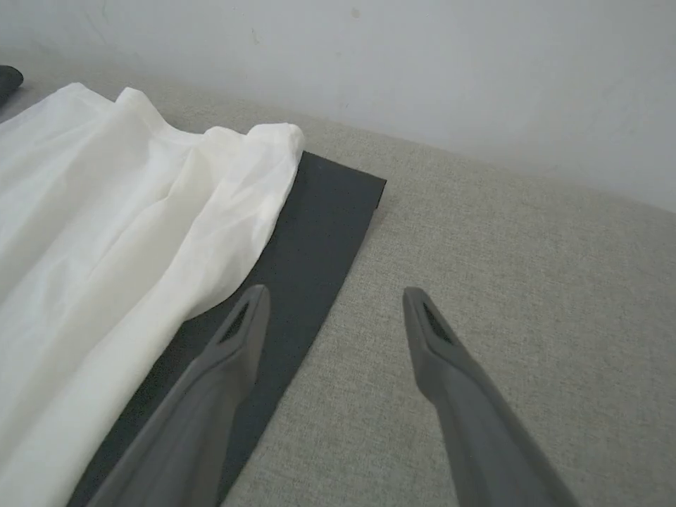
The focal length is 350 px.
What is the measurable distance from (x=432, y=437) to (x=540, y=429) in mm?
58

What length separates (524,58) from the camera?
338 mm

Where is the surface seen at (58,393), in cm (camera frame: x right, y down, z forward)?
(-14.4, 7.3, 17.2)

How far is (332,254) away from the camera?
0.226 meters

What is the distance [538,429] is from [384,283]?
113mm

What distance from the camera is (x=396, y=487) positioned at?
6.29 inches

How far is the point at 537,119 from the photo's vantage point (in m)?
0.382

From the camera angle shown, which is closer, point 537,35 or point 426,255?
point 426,255

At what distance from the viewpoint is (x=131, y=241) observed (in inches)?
8.73

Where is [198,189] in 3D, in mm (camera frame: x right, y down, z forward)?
(-102, -47, 252)

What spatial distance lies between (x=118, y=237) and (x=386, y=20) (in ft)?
1.079

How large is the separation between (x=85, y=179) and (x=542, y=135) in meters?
0.453

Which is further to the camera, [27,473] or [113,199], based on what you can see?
[113,199]

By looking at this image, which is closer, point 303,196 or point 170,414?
point 170,414

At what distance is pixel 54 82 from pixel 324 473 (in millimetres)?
452

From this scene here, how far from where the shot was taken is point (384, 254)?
23.3 cm

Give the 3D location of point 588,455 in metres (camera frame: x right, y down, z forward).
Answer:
(0.128, 0.103, 0.171)

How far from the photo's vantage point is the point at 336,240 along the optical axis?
232 mm

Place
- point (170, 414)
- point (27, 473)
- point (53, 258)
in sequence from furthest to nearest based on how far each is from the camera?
point (53, 258) > point (27, 473) > point (170, 414)

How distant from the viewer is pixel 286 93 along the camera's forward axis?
47.2 centimetres

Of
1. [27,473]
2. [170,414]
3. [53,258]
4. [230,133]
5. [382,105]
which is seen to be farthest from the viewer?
[382,105]

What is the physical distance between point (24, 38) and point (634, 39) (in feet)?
2.879

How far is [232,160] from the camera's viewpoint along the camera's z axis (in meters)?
0.266
